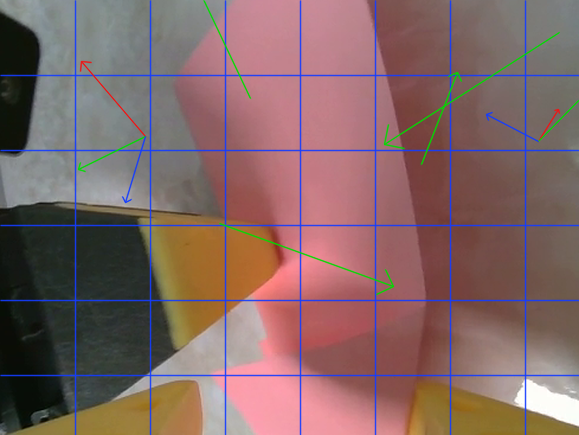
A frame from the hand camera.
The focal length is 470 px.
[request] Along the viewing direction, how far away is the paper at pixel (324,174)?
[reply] ~13.8cm
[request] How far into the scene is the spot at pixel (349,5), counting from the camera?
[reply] ~12.4cm
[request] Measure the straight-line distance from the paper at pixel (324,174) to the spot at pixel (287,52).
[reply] ~4.0cm
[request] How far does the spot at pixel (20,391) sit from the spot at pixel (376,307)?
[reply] ~9.4cm
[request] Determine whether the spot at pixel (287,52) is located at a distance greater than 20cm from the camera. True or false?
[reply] false
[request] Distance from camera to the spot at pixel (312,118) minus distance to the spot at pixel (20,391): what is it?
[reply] ~2.4cm
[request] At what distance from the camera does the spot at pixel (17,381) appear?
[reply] ~11.6cm
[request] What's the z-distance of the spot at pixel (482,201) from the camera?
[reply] ~10.4cm
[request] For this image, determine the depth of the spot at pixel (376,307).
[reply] ~13.0cm
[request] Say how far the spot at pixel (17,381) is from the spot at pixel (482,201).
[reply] ~12.0cm
